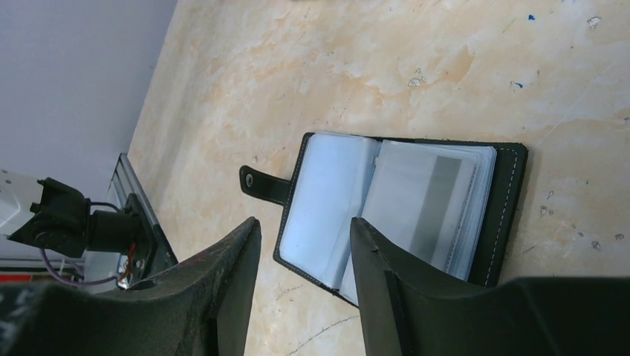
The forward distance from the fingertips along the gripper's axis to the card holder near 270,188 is 8.2 centimetres.
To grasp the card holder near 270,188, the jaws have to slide left.
